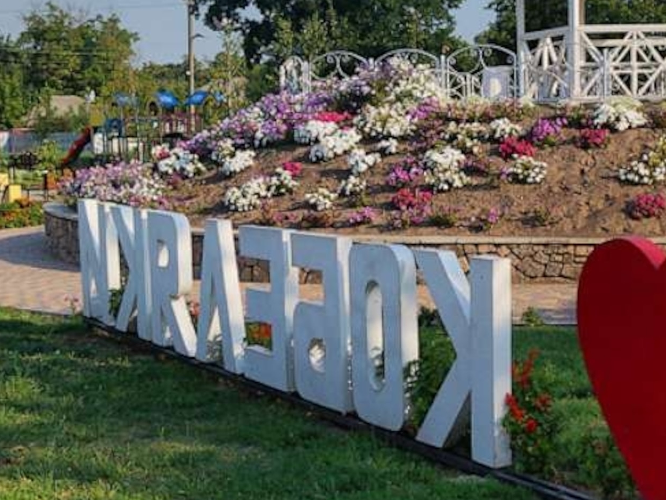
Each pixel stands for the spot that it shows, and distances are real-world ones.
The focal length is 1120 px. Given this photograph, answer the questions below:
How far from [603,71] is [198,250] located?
24.2 ft

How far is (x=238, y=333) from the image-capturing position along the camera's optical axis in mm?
8779

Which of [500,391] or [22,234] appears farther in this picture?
[22,234]

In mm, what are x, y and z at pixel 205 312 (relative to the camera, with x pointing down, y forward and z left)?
(510, 9219, 1030)

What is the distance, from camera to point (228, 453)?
282 inches

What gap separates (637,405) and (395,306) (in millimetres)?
2042

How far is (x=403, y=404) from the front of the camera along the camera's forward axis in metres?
7.12

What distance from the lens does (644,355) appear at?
5382 millimetres

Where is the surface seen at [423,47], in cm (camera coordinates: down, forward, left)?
(-807, 4446, -364)

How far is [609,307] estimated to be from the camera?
562 centimetres

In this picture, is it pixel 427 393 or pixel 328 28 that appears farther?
pixel 328 28

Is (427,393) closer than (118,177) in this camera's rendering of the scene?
Yes

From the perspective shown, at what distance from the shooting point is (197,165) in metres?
19.9

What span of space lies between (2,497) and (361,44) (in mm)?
40015

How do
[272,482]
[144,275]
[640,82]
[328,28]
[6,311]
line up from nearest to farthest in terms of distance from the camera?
[272,482] < [144,275] < [6,311] < [640,82] < [328,28]

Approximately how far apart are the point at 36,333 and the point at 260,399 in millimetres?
3914

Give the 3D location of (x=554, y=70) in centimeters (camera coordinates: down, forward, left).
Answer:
(-309, 1896, -381)

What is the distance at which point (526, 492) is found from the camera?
6.11 meters

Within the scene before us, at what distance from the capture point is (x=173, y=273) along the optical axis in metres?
9.83

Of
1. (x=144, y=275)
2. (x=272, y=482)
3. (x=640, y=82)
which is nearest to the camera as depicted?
(x=272, y=482)

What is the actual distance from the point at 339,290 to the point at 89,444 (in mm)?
1916

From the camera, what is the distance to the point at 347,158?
59.8 ft

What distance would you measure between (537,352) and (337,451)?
2066 millimetres
